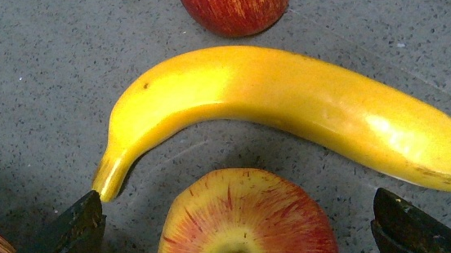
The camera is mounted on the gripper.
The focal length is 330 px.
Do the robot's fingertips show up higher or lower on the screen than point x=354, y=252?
Higher.
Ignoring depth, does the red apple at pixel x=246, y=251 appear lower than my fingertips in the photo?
Yes.
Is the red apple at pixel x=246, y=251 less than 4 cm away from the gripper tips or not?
Yes.
